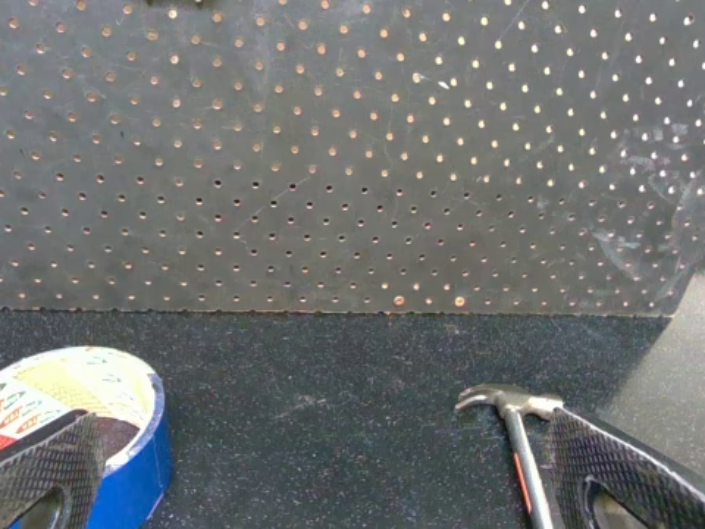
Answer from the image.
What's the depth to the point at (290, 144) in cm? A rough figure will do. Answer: ~32 cm
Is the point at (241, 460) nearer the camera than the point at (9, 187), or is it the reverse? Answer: the point at (241, 460)
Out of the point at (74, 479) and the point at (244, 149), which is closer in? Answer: the point at (74, 479)
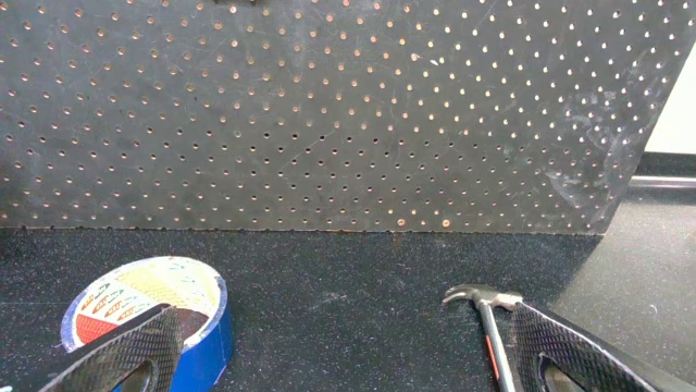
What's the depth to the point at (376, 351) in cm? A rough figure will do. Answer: ~26 cm
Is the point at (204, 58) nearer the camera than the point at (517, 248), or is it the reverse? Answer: the point at (204, 58)
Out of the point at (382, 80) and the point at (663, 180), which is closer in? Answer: the point at (382, 80)
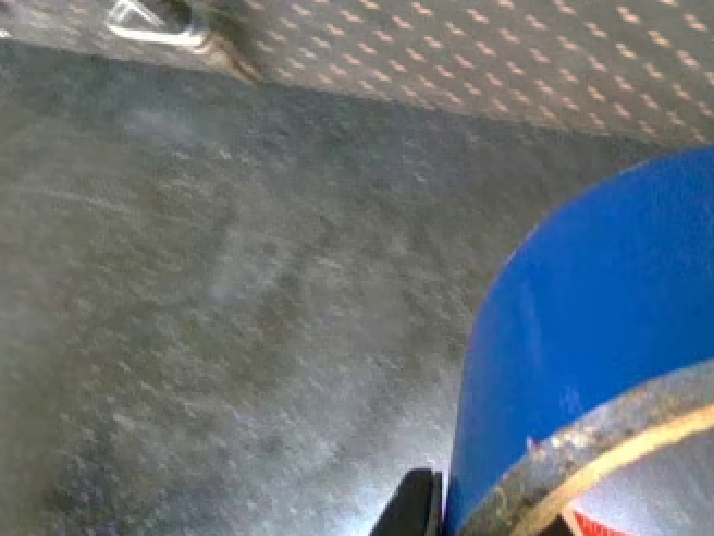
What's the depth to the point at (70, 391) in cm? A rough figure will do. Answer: ~45 cm
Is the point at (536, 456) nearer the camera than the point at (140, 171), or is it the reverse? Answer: the point at (536, 456)
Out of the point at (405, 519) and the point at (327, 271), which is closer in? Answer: the point at (405, 519)
